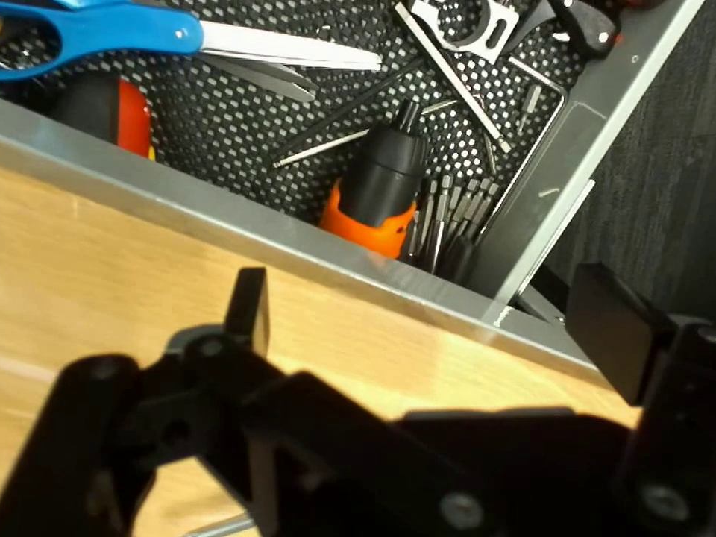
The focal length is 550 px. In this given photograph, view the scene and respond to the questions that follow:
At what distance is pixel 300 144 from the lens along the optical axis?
398 millimetres

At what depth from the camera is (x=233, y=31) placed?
1.146 ft

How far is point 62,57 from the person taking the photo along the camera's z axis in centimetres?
32.3

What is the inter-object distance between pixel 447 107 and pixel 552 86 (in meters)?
0.083

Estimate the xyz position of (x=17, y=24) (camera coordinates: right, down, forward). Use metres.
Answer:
(-0.204, -0.146, 0.322)

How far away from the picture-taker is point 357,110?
0.398 m

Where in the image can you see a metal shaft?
[221,527]

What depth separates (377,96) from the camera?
39.8 cm

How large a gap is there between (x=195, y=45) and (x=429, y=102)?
0.169 m

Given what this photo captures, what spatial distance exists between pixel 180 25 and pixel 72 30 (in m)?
0.061

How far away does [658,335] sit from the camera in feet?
0.410

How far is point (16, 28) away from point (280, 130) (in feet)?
0.557

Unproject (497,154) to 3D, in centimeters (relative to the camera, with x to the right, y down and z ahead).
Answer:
(10.9, -9.0, 43.6)

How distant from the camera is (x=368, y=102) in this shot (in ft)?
1.305

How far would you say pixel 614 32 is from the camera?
1.283 ft
